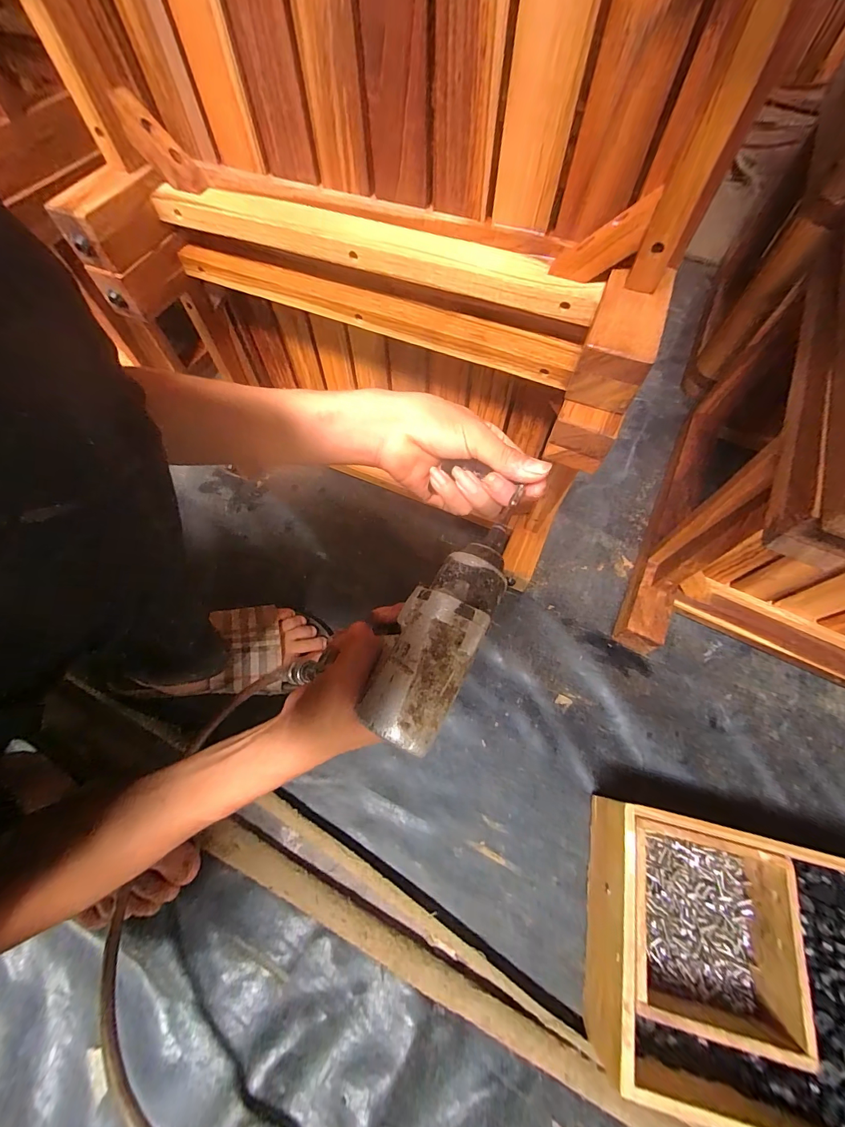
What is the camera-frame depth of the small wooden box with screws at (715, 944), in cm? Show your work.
Edge pixels: (640, 818), (816, 1072)
Real size parallel to the image plane ≈ 27.5 cm
Size in pixels = √((816 - 640)² + (1072 - 818)²) = 309 px
Focal length ≈ 400 px
Distance from the camera = focal length × real size / size in pixels = 400 × 27.5 / 309 = 35.6 cm
